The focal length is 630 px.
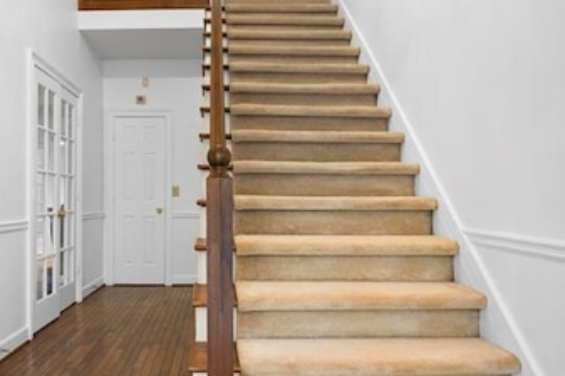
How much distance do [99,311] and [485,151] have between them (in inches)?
145

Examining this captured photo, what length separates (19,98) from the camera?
158 inches

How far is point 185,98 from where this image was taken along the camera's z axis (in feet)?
23.1

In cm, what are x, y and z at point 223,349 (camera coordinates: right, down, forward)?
(-18, 50, 192)

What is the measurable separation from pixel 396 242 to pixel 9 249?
2.37 m

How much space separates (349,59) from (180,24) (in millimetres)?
1912

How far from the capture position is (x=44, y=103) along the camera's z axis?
4.65 meters

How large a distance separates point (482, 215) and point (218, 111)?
45.5 inches

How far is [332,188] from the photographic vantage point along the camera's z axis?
131 inches

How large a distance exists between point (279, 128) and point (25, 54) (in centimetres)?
186

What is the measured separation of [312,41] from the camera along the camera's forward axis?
196 inches

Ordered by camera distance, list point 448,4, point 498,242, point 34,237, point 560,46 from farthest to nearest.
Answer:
point 34,237
point 448,4
point 498,242
point 560,46

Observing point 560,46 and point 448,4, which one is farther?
point 448,4

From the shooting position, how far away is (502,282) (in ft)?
8.09

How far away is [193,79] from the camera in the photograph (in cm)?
703

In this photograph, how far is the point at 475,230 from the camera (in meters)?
2.71

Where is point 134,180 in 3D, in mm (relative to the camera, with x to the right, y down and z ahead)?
(-1661, -85, 6961)

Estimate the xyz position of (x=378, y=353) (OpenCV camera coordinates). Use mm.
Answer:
(334, 587, 2264)

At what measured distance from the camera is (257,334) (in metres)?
2.45

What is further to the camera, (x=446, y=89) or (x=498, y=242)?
(x=446, y=89)

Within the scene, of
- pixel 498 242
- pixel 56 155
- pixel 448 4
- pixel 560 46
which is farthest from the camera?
pixel 56 155

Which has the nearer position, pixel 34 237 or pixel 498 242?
pixel 498 242

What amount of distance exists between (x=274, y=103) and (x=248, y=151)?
0.63 metres
